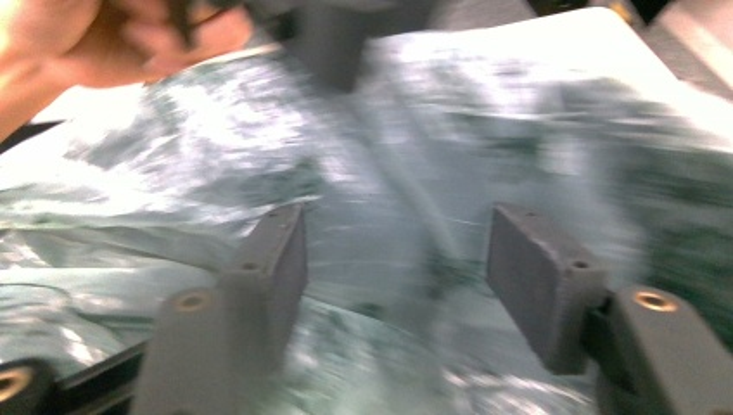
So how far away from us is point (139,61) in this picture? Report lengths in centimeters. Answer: 17.0
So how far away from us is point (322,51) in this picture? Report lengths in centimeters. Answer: 8.7
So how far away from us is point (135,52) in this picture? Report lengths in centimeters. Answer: 16.7
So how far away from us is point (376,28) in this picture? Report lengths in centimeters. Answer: 8.2
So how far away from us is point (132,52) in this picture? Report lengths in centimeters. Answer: 16.7
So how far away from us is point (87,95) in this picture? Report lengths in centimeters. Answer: 43.5
